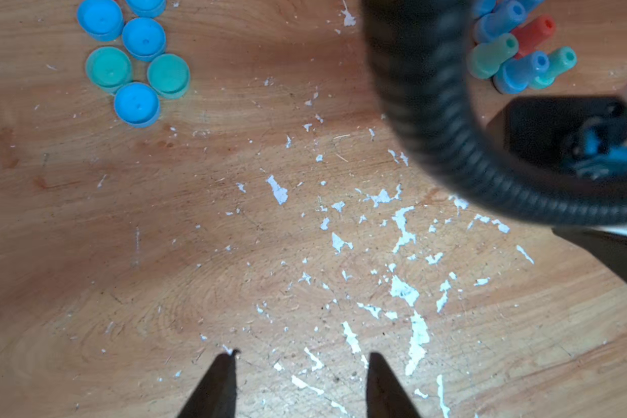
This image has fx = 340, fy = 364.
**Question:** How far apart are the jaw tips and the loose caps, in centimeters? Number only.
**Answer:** 21.4

